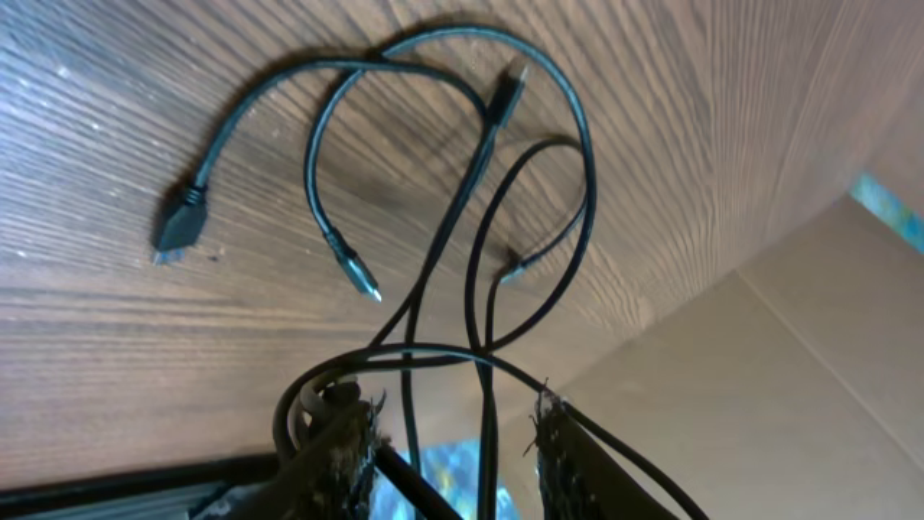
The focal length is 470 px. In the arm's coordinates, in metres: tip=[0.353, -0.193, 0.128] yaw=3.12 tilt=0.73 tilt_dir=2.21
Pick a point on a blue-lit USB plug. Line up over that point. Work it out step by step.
Blue-lit USB plug: pixel (184, 211)
Where the gripper would land: (267, 56)
Offset right in the image ≈ -0.051 m
Offset up in the image ≈ -0.044 m
Image right, in the arm's axes = (cos(yaw), sin(yaw)) = (cos(3.12), sin(3.12)) = (-1.000, 0.022)
Image up, in the arm's axes = (-sin(yaw), cos(yaw)) = (-0.022, -1.000)
Move = offset right × image right + offset up × image up = -0.051 × (-1.000, 0.022) + (-0.044) × (-0.022, -1.000) = (0.052, 0.043) m
Goal = tip + move = (0.353, -0.193) + (0.052, 0.043) = (0.405, -0.150) m
Length of the move = √(0.052² + 0.043²) = 0.067 m
Lined up before the move (within 0.02 m)? 0.067 ≥ 0.02, so no
